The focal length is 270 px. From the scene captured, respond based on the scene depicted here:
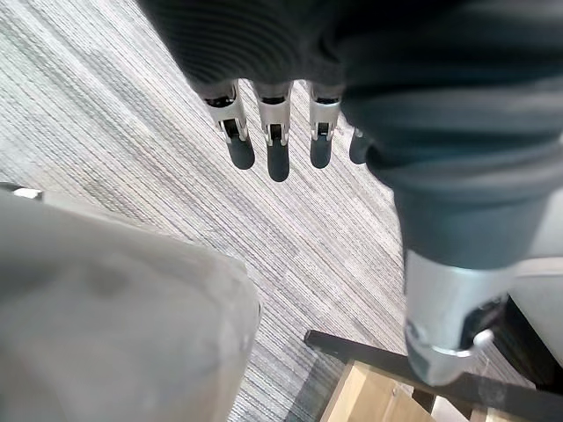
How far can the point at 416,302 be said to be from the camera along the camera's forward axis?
0.064 m

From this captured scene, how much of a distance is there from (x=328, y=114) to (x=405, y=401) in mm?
392

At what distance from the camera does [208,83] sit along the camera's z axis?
8.4 centimetres

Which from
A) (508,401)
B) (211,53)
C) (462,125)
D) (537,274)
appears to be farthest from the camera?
(537,274)

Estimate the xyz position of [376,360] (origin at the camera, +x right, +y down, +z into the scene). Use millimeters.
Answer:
(102, 165, 311)

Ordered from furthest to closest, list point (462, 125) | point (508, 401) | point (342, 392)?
point (342, 392) > point (508, 401) > point (462, 125)

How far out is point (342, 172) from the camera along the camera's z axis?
574 millimetres

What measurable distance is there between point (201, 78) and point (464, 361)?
0.105 metres

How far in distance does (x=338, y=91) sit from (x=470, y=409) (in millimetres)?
282

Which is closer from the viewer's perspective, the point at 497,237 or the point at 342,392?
the point at 497,237

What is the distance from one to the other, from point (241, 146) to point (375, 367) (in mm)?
300

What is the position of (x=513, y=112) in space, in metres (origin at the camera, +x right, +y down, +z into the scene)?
(0.036, -0.017, 0.043)

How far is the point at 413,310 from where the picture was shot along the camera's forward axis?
6.6 cm

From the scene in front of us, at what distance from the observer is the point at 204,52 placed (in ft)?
0.226

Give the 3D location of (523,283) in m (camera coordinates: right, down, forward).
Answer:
(0.446, 0.122, 0.502)

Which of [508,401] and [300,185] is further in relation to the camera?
[300,185]

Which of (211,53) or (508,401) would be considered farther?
(508,401)

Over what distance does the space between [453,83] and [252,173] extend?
443mm

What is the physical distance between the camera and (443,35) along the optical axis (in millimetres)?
42

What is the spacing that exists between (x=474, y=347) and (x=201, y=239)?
376 mm

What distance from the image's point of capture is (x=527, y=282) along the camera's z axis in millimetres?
495

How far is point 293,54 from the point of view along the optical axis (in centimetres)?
6.6

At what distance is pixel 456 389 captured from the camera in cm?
22.9
